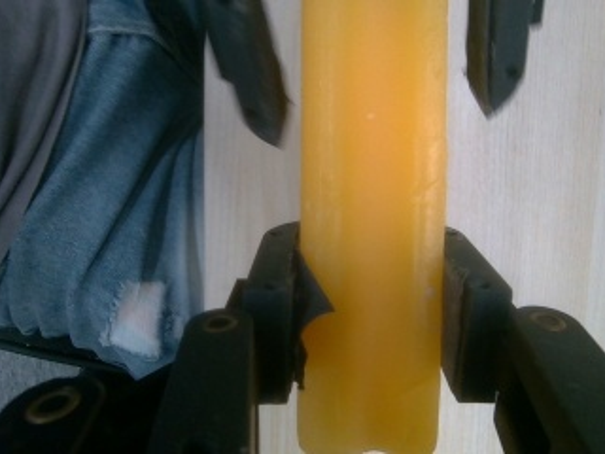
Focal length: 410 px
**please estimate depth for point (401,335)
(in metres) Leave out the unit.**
0.080

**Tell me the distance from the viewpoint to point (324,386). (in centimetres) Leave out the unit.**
8.4

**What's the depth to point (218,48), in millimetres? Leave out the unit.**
101

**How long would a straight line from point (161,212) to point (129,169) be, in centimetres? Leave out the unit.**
3.1

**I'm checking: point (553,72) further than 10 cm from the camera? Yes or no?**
Yes.

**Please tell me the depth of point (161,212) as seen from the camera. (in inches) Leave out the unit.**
9.7

